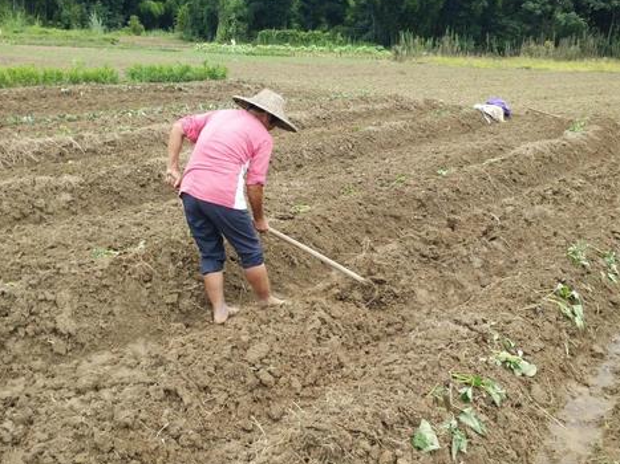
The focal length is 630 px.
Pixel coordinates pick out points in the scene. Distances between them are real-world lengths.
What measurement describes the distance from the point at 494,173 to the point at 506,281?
349 cm

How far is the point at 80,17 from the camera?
171ft

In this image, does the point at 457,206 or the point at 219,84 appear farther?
the point at 219,84

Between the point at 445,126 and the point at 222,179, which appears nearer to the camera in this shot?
the point at 222,179

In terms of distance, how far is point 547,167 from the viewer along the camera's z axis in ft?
31.9

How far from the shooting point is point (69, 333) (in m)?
4.38

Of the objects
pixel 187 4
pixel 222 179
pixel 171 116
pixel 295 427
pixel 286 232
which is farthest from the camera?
pixel 187 4

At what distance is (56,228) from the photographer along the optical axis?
6093 mm

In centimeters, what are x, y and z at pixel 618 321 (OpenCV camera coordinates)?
(271, 79, 566)

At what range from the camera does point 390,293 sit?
17.6 ft

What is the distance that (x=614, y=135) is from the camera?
1265 cm

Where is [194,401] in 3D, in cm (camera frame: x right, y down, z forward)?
(-70, 103, 381)

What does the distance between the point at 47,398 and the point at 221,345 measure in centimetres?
115

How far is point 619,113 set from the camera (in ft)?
50.7

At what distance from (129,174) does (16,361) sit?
12.3 ft

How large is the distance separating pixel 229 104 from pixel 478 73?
1573cm

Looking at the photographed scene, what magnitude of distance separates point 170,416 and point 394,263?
2.78m

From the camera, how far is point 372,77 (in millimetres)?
23098

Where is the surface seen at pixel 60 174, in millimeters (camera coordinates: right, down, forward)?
(-3063, -709, 7581)

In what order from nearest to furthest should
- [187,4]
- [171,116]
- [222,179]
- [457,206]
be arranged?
[222,179]
[457,206]
[171,116]
[187,4]

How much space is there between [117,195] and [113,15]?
5811 centimetres

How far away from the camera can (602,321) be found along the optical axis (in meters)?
5.53

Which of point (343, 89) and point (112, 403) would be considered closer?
point (112, 403)
